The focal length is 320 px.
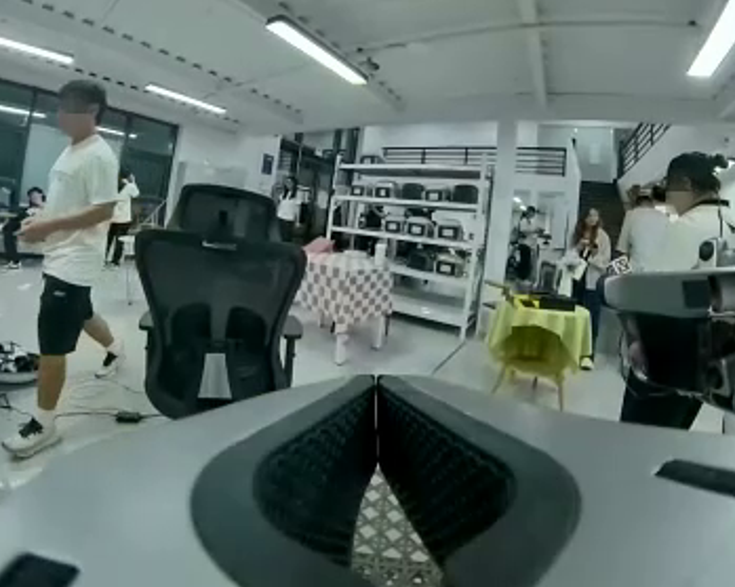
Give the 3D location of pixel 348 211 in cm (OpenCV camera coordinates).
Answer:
(-27.0, -112.7, 429.1)

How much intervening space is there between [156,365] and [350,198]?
3.37 m

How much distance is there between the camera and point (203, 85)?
352.5 centimetres

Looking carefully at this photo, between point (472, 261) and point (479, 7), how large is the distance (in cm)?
253.5

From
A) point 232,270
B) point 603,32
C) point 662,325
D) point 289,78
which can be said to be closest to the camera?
point 662,325

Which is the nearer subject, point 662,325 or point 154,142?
point 662,325

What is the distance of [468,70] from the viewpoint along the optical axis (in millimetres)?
2809

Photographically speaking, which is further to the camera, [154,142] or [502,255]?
[154,142]

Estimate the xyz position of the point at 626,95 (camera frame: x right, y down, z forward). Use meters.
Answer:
(2.973, -2.090, 2.505)

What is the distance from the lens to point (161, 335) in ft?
3.20

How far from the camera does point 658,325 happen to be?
0.602 feet

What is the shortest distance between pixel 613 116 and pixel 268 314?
4070mm

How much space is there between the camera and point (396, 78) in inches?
128.27

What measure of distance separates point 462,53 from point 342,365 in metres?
3.13

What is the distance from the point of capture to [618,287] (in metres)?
0.19

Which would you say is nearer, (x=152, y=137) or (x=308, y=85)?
(x=308, y=85)

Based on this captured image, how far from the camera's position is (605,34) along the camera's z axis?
1.65 metres

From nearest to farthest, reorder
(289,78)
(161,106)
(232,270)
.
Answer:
(232,270) → (289,78) → (161,106)

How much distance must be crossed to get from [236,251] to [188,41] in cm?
341.9

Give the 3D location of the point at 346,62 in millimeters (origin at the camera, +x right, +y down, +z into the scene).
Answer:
(-211, -2067, 2374)

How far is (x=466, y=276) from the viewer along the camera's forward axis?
3639 millimetres

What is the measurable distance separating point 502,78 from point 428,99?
46.68 inches

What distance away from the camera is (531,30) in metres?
1.65
